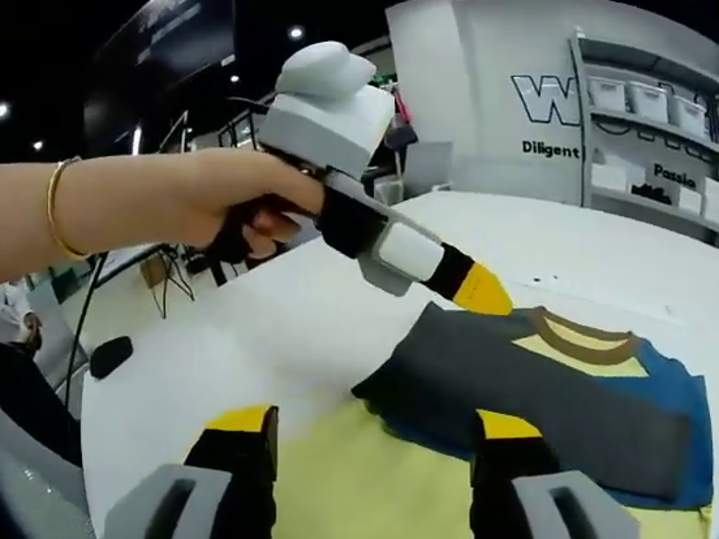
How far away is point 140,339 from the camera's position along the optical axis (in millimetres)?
351

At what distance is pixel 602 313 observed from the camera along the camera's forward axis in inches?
9.19

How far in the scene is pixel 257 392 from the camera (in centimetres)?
23.1

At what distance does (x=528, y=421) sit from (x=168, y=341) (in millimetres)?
449

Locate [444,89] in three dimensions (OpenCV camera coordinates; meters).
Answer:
(0.722, -1.587, 1.940)

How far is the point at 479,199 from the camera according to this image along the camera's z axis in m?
0.804

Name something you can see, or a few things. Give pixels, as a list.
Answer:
- gold bangle (57, 208)

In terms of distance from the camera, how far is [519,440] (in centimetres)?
6.6

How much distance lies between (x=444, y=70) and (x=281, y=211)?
251.9 centimetres

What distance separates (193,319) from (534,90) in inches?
106.48

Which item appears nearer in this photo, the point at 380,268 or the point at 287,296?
the point at 380,268

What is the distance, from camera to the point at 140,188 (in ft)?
0.350

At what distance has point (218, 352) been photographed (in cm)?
29.8

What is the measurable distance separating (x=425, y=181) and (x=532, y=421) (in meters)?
2.196

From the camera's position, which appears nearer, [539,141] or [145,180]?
[145,180]

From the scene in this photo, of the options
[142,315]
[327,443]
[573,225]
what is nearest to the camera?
[327,443]

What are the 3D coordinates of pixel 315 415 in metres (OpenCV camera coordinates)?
(-0.036, 0.118, 0.199)

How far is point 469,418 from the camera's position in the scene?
0.167 meters
